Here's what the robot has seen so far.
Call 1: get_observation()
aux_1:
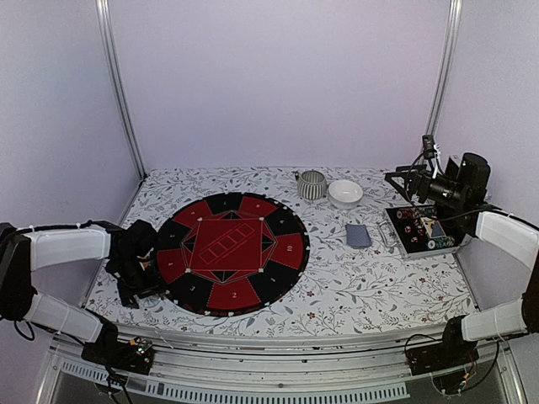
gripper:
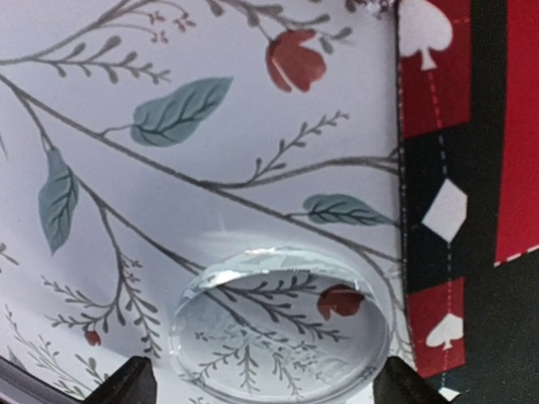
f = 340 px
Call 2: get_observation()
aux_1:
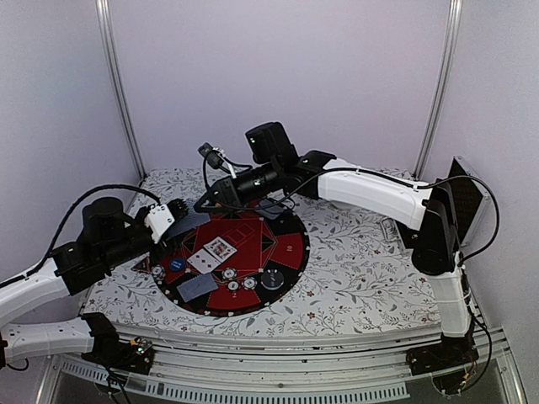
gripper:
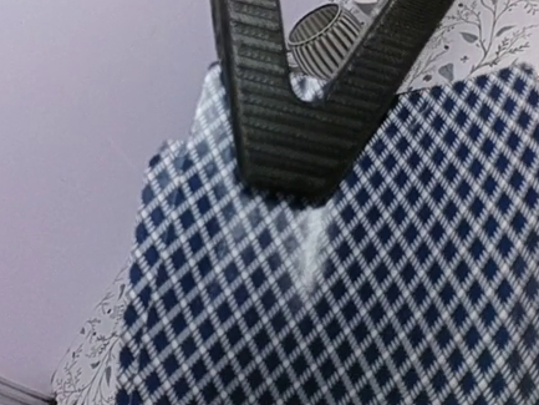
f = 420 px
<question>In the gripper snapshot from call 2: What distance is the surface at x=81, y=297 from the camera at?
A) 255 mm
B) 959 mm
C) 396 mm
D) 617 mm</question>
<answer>D</answer>
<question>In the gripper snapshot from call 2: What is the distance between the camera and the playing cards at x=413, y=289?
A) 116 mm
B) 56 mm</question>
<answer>B</answer>
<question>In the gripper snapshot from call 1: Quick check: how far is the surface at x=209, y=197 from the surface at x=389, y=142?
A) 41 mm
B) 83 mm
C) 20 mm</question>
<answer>A</answer>
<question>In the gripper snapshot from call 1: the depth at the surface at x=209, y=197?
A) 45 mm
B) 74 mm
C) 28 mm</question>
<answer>B</answer>
